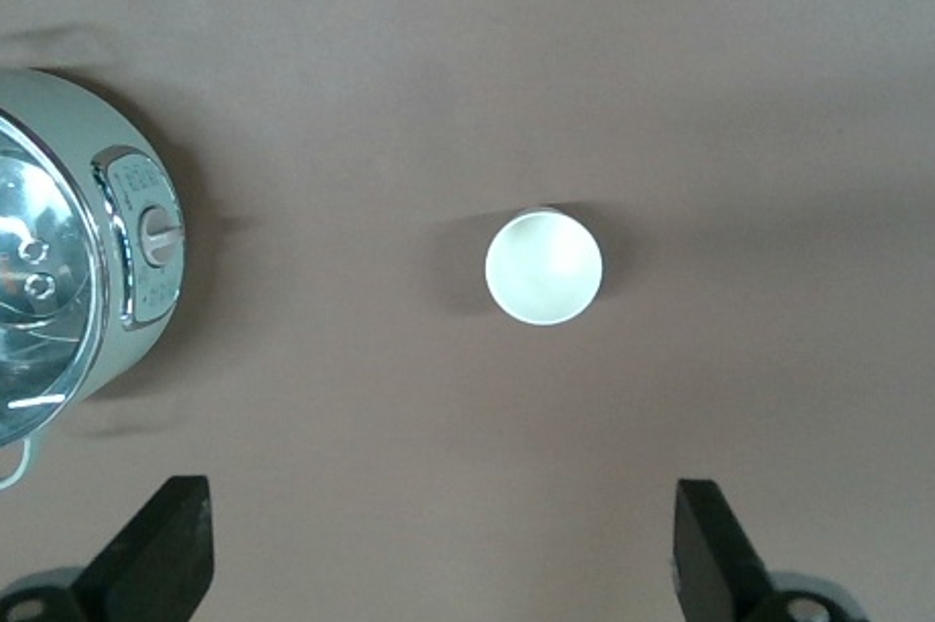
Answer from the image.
Tell me the width of the white cup seen at (541, 261) in the real world.
[A] 0.079m
[B] 0.145m
Answer: A
